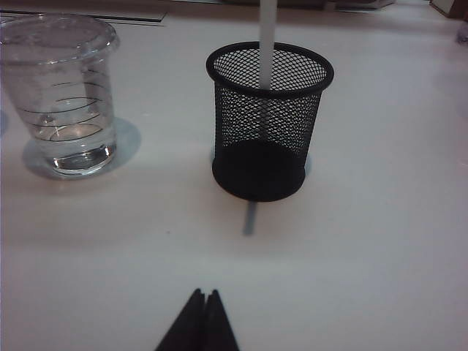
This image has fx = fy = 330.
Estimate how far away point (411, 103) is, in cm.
40.9
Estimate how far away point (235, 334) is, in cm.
19.0
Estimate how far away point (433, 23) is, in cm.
67.0
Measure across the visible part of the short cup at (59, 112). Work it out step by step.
Real span ≈ 12.5 cm
Opposite edges: (59, 14), (59, 175)
Apparent span = 175 − 14 = 161 px
